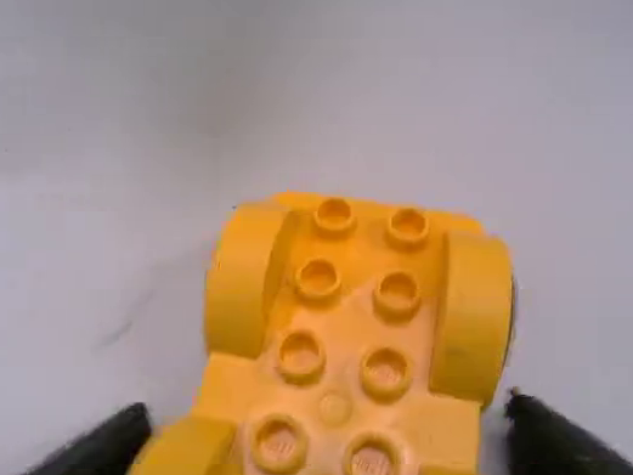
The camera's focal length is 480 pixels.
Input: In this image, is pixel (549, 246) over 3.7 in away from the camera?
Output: Yes.
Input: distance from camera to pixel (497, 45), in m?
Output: 0.176 m.
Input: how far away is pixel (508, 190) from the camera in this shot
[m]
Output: 0.137 m.
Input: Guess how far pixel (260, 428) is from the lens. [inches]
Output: 3.1 in.
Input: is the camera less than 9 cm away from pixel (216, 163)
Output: No.
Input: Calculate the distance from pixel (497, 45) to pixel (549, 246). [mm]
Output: 90 mm.
